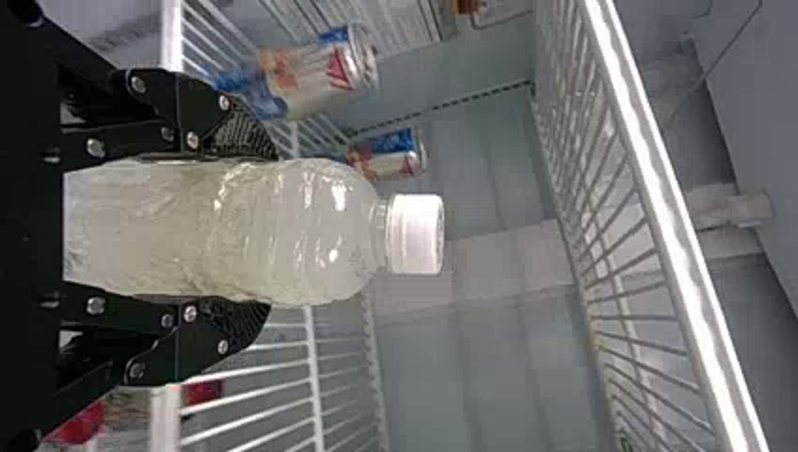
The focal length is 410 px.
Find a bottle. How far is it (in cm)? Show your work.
Position in the image: (275, 232)
Endpoints: (254, 162), (254, 298)
Apparent size = 298 - 162 = 136 px
Physical size ~ 4.9 cm
Depth = focal length * physical size / apparent size = 410 * 4.9 / 136 = 14.8 cm
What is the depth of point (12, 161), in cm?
8.1
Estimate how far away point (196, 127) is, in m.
0.13
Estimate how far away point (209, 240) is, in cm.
14.2
